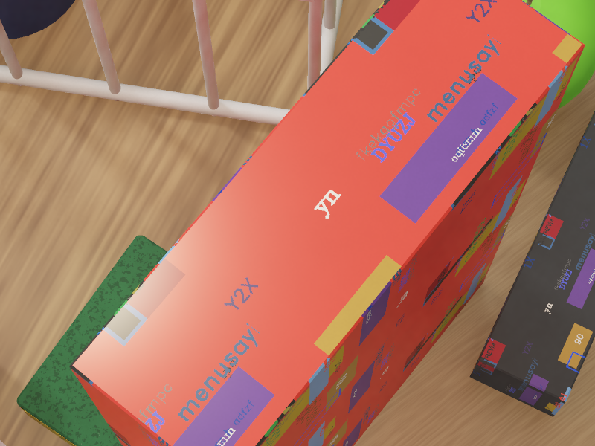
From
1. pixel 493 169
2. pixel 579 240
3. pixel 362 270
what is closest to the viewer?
pixel 362 270

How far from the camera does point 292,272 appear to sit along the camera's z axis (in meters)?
0.478

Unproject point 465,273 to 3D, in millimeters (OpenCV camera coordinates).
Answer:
(72, 22, 669)

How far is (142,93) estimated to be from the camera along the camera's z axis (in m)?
0.801

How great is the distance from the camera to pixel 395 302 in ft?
1.706

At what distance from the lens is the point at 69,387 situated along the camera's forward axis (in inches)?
29.03

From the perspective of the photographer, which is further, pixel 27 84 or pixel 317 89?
pixel 27 84

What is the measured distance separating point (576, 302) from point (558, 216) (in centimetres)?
4.3

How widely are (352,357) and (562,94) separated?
117mm

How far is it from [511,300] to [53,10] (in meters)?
0.281

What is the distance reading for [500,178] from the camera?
544 millimetres

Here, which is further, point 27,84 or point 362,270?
point 27,84

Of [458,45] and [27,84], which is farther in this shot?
[27,84]

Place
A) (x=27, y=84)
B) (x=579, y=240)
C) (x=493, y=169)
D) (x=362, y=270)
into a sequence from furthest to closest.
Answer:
(x=27, y=84)
(x=579, y=240)
(x=493, y=169)
(x=362, y=270)

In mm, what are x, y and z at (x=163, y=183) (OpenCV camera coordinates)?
(-68, -20, 798)

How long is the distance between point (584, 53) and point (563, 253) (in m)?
0.097

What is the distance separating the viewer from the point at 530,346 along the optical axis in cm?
73.3

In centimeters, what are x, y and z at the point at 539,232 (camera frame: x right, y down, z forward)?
(11.6, 0.4, 74.9)

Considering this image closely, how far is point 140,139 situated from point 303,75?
9.1cm

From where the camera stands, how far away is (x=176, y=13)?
32.52 inches

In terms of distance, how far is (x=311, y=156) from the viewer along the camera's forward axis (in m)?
0.490

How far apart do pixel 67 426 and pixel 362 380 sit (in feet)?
0.641

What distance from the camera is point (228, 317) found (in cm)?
47.4
